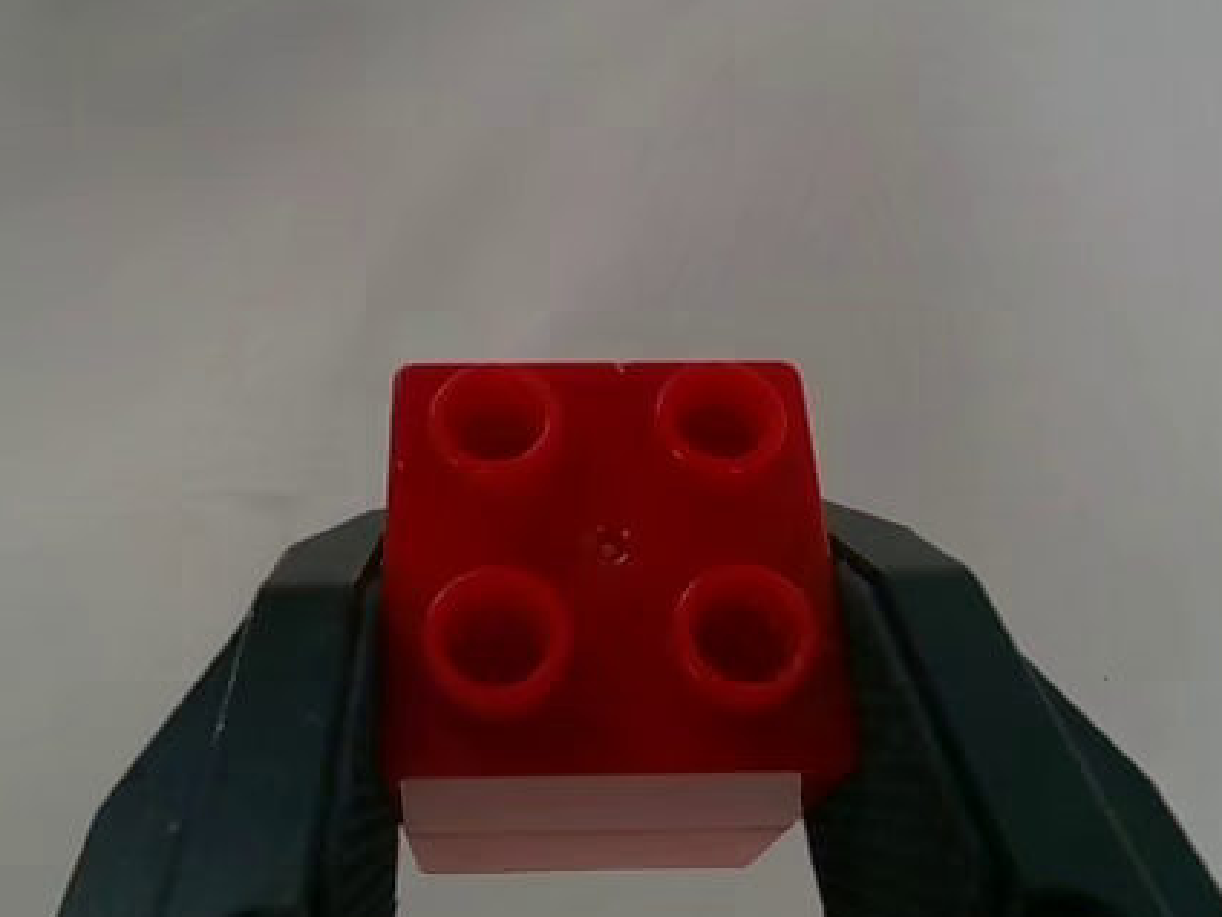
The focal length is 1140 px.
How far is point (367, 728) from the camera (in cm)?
7.0
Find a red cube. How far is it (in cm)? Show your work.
Position in the image: (609, 604)
Opposite edges: (387, 615), (837, 615)
Apparent size = 837 - 387 = 450 px
Physical size ≈ 3.1 cm
Distance from the camera = focal length * physical size / apparent size = 1140 * 3.1 / 450 = 7.9 cm
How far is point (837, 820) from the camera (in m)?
0.08
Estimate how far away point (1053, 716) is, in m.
0.07
